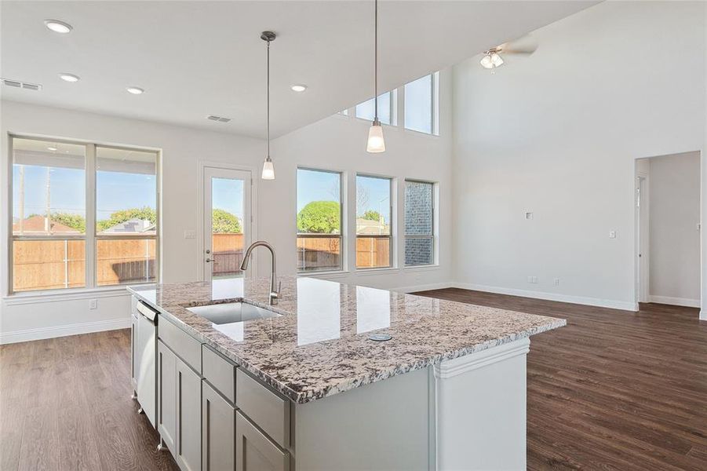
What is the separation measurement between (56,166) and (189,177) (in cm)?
150

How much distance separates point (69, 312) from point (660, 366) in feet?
20.9

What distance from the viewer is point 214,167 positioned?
5707 mm

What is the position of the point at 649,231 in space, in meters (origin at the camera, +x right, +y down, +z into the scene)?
(5.24, -0.06, 6.97)

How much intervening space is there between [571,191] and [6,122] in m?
8.04

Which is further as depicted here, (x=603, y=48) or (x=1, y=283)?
(x=603, y=48)

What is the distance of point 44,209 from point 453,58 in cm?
489

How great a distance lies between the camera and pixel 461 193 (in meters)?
8.62

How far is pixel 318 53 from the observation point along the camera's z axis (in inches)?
127

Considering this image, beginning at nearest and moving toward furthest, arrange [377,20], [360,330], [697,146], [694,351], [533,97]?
[360,330], [377,20], [694,351], [697,146], [533,97]

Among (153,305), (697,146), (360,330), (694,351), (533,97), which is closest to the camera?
(360,330)

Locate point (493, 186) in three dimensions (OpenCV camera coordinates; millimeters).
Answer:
(2861, -999, 8016)

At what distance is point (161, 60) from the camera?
3.30 m

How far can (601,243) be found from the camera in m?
6.43

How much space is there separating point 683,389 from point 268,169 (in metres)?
3.71

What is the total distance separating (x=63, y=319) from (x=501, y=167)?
298 inches

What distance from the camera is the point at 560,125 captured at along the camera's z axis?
696 centimetres

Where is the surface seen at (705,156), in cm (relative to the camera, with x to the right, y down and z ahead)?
(485, -109, 543)

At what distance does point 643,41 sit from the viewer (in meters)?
6.00

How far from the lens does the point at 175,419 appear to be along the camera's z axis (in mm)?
1952

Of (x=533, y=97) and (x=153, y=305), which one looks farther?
(x=533, y=97)

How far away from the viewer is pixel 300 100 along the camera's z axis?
4324 millimetres
